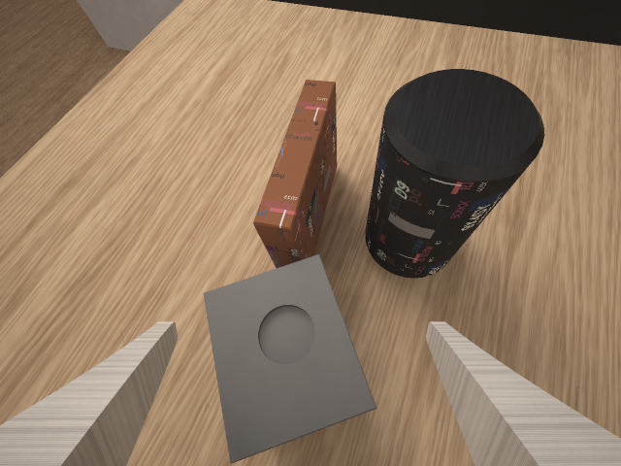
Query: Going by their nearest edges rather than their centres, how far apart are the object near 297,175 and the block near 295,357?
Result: around 1.1 centimeters
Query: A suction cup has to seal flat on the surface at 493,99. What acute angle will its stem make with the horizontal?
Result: around 90 degrees
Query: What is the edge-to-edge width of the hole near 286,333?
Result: around 2.7 centimeters
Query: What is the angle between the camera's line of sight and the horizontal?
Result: around 62 degrees
